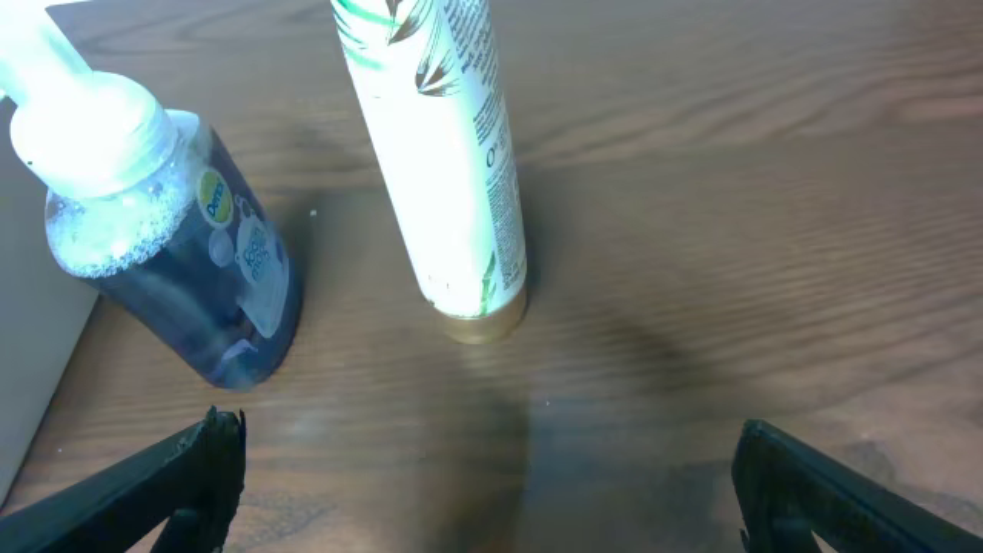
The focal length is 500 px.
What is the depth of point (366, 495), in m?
0.198
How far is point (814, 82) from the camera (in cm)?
33.2
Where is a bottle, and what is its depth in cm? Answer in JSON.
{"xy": [418, 43], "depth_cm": 12.6}
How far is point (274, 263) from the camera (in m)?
0.228
